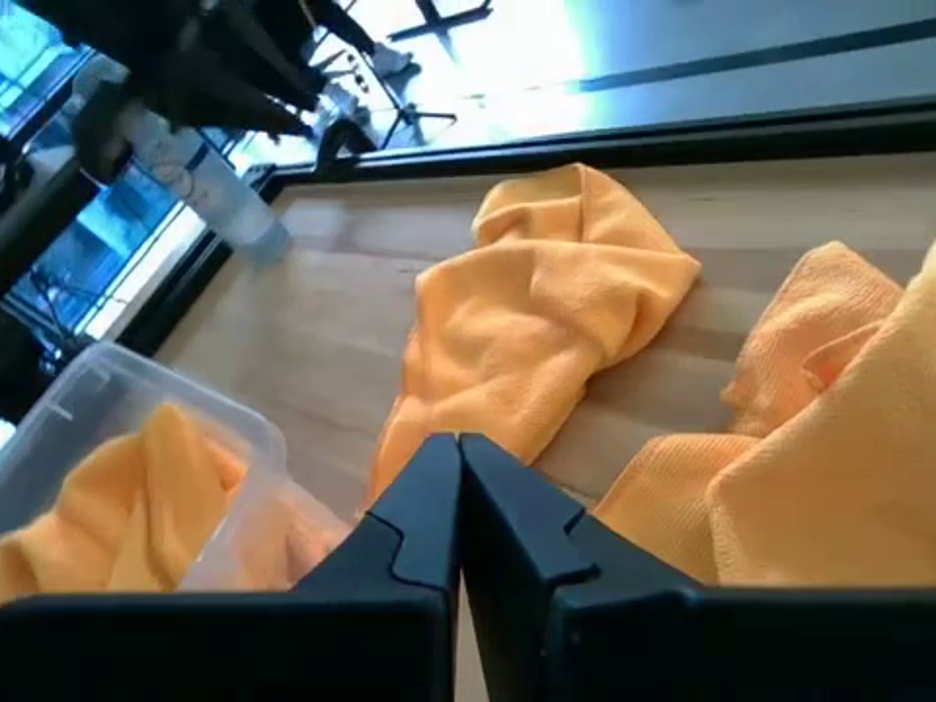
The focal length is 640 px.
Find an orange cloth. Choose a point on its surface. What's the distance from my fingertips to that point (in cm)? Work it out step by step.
Where the fingertips would meet: pixel (465, 461), depth ≈ 10.9 cm
Orange cloth: pixel (545, 305), depth ≈ 36.2 cm
Forward = object depth - fingertip depth = 36.2 - 10.9 = 25.3 cm
Right of the fingertips ≈ 7.0 cm
Down from the fingertips ≈ -4.6 cm
Straight-line distance = √(forward² + right² + down²) = √(25.3² + 7.0² + (-4.6)²) = 26.7 cm
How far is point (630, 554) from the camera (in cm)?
6.5
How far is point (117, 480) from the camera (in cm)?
32.1
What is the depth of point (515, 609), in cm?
7.1
